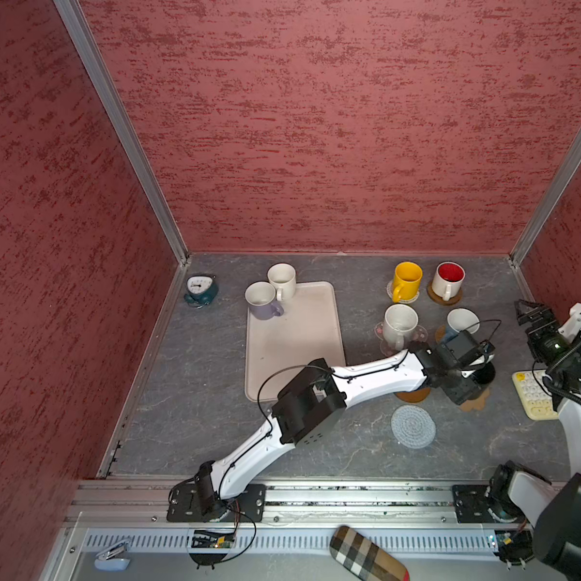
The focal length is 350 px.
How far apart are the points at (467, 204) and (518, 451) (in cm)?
70.5
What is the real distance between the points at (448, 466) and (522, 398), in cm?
26.6
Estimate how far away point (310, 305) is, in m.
1.100
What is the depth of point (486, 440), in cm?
85.0
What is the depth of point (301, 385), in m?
0.574
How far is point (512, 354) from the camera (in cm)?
99.6
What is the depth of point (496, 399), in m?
0.909
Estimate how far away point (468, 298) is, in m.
1.130
